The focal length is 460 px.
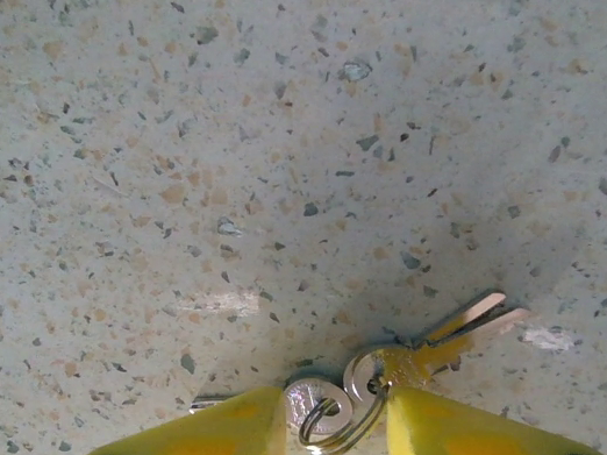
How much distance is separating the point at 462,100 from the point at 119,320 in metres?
0.091

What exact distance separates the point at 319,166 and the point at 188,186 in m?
0.029

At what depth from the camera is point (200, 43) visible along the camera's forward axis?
0.091 m

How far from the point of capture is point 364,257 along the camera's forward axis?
0.094 m

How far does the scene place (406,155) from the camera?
88 mm

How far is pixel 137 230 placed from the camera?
10.4 cm

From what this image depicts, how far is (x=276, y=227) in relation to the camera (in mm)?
97

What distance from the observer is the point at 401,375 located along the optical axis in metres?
0.096

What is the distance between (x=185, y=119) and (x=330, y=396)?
68mm

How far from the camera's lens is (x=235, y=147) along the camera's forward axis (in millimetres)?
95

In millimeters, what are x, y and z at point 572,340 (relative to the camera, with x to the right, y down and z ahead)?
(55, 23, 89)

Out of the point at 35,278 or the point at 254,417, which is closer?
the point at 254,417

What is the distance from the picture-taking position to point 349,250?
9.4cm

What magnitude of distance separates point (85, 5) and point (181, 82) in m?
0.025

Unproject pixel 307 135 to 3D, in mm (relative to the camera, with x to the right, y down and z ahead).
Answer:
(1, -18, 91)

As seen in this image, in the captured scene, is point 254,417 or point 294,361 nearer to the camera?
point 254,417

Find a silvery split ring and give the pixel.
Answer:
(347, 406)

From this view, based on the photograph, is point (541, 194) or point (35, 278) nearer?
point (541, 194)

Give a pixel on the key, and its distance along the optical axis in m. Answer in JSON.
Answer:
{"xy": [468, 321], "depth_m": 0.092}
